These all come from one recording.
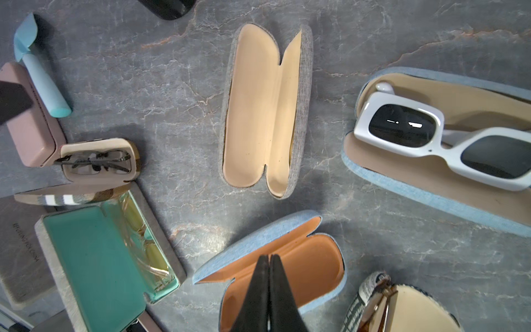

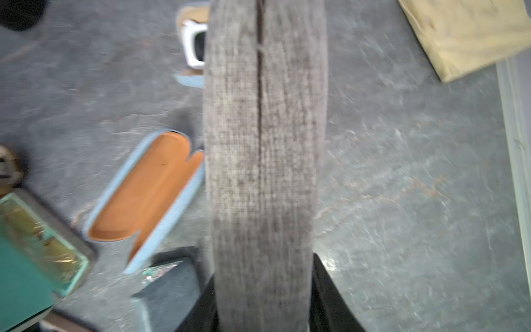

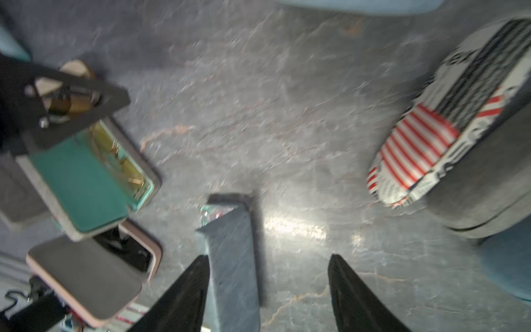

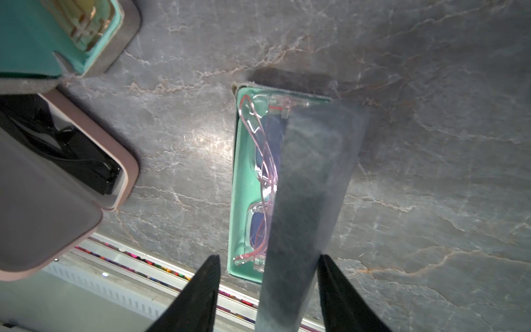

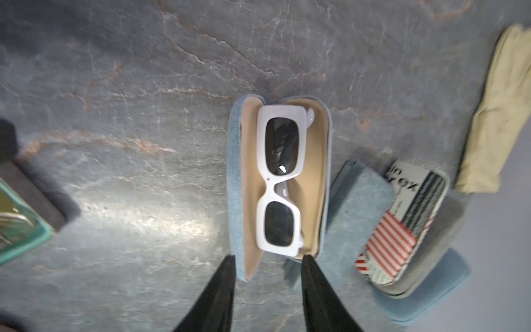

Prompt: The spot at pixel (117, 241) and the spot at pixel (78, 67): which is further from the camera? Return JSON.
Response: {"estimate": "spot at pixel (117, 241)"}

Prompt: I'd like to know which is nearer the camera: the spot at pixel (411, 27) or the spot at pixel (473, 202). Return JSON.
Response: {"estimate": "spot at pixel (411, 27)"}

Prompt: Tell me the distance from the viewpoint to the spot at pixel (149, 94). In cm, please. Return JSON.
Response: {"estimate_cm": 16.0}

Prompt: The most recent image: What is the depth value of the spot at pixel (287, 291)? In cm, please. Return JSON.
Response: {"estimate_cm": 25.5}

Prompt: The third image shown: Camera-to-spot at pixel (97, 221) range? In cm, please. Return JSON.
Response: {"estimate_cm": 24.3}

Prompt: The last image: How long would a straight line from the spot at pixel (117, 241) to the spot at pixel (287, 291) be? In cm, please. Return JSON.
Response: {"estimate_cm": 21.0}

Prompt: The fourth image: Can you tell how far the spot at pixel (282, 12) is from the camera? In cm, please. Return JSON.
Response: {"estimate_cm": 10.9}

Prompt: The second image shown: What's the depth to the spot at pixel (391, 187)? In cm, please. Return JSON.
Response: {"estimate_cm": 24.5}

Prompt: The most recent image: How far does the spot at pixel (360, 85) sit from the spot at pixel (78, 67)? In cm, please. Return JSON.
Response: {"estimate_cm": 27.2}

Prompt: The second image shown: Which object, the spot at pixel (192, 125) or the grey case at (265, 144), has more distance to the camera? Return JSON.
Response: {"estimate": "spot at pixel (192, 125)"}

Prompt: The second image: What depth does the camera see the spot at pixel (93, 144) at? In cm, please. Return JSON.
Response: {"estimate_cm": 27.3}

